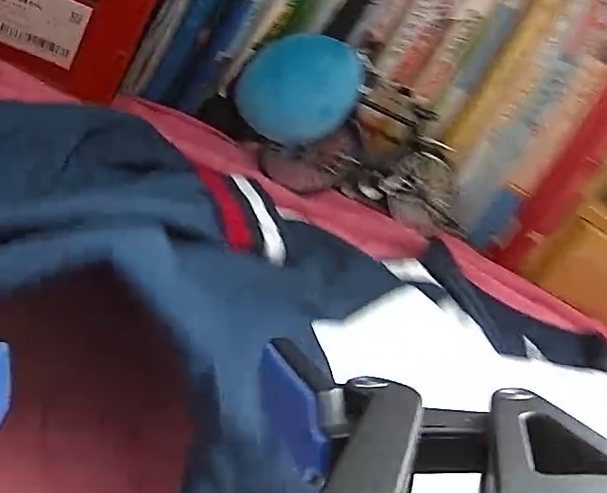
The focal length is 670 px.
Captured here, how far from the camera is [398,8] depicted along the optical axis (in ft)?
1.494

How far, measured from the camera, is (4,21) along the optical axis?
365mm

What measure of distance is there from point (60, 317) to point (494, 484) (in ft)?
0.594

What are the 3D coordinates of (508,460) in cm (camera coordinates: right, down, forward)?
(2.7, 2.7, 8.1)

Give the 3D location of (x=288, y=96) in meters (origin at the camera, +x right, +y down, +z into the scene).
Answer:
(-0.008, -0.094, 0.418)

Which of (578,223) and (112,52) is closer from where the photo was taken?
(112,52)

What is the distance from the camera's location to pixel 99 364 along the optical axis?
22.0cm

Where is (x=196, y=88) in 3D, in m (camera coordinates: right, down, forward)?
(-0.069, -0.104, 0.432)

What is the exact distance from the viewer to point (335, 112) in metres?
0.431

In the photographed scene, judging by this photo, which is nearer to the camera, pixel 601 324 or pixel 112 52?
pixel 112 52

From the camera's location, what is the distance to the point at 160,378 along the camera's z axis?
231 millimetres

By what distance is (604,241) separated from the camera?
55.3 cm

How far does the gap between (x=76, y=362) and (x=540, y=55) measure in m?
0.435

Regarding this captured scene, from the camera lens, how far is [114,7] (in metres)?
0.377

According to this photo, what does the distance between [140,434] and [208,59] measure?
281 mm

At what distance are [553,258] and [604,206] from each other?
0.064 meters

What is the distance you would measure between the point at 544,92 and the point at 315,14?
0.214 meters

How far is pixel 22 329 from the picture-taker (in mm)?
210

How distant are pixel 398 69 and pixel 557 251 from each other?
21.6cm

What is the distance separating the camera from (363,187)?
459 millimetres
